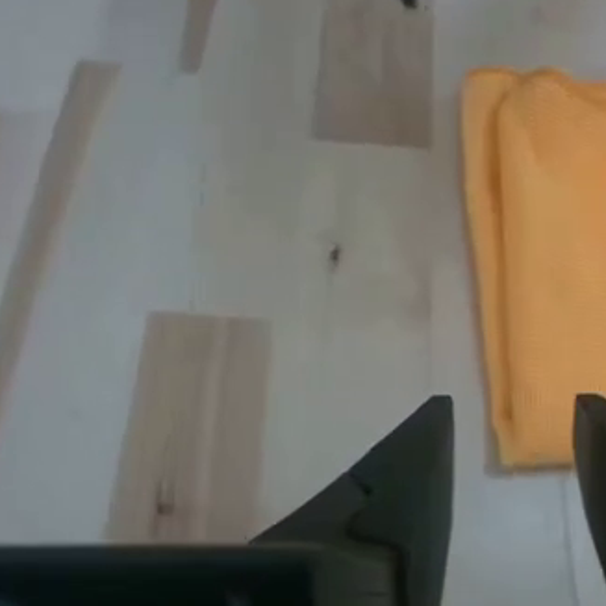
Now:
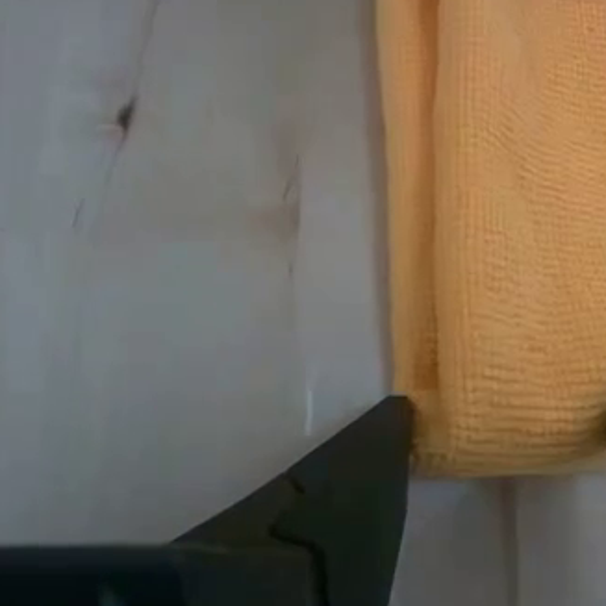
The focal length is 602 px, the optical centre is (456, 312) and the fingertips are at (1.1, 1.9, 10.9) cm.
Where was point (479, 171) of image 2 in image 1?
[528, 281]
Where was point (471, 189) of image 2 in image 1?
[523, 292]
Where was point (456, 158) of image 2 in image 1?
[515, 275]
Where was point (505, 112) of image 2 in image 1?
[542, 245]
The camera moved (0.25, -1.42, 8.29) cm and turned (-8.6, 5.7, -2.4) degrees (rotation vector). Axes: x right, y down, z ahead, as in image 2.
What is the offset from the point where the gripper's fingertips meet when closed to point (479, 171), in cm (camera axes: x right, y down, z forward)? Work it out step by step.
Match in image 1: (528, 281)
Lens distortion: small, but the point shifts too little to triangulate reliably
Depth by eye ≈ 11.7 cm
Right of the camera = (x - centre x) · depth / focal length = (479 - 456) · 11.7 / 602 = 0.4 cm
Down from the camera = (y - centre y) · depth / focal length = (171 - 312) · 11.7 / 602 = -2.7 cm
Offset = (right, down, depth) - fingertips = (0.4, -2.7, 11.7) - (1.1, 1.9, 10.9) = (-0.7, -4.6, 0.8) cm
Between the fingers? no
